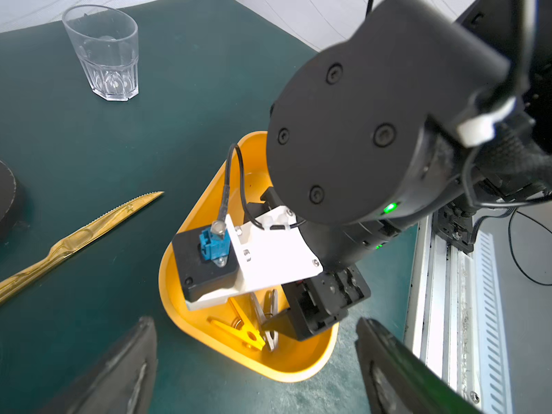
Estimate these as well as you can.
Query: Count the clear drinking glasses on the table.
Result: There is one clear drinking glass.
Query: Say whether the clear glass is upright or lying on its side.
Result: upright
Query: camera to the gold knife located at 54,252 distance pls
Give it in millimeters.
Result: The camera is separated from the gold knife located at 54,252 by 210 millimetres.
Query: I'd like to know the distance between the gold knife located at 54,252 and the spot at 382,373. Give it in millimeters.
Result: The distance from the gold knife located at 54,252 to the spot at 382,373 is 281 millimetres.
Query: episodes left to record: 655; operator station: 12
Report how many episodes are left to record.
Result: 655 episodes
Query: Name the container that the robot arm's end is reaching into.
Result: the yellow-orange tub
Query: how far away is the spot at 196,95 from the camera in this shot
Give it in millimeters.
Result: The spot at 196,95 lies at roughly 388 millimetres from the camera.
